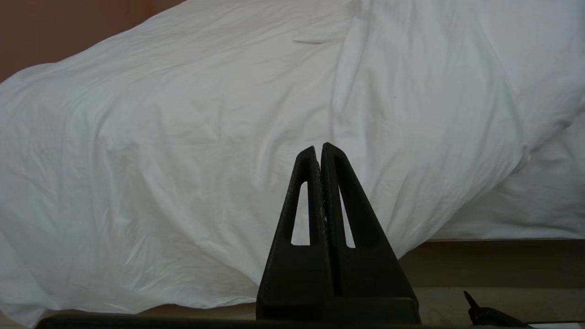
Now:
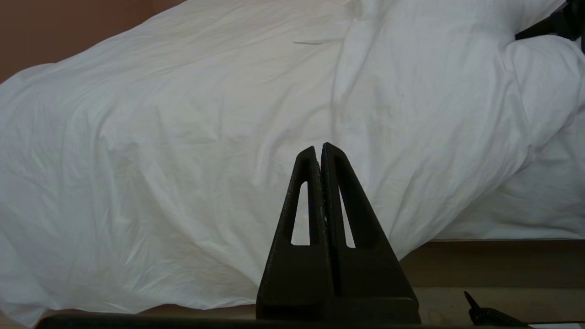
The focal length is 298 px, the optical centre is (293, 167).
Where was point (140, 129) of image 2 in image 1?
[140, 129]
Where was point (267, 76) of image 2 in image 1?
[266, 76]
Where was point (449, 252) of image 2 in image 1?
[448, 252]
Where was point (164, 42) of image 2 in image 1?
[164, 42]
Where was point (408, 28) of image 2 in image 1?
[407, 28]
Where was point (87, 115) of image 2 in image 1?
[86, 115]
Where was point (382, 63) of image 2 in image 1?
[381, 64]
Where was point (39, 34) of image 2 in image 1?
[38, 34]
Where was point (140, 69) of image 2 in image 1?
[140, 69]
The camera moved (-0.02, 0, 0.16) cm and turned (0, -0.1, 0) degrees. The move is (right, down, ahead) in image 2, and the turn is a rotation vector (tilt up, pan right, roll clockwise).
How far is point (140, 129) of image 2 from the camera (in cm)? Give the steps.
Same point in image 1: (140, 129)
Lens distortion: small
With the camera's turn undone = (140, 129) rotated by (0, 0.1, 0) degrees = (141, 129)
Parallax in x = 141 - 140 = 1 px, too small to triangulate
Estimated depth ~ 48.9 cm
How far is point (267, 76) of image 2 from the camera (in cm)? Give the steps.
Same point in image 1: (266, 76)
Lens distortion: small
With the camera's turn undone = (266, 76) rotated by (0, 0.1, 0) degrees = (267, 76)
Parallax in x = 267 - 267 = 0 px, too small to triangulate
Estimated depth ~ 50.5 cm
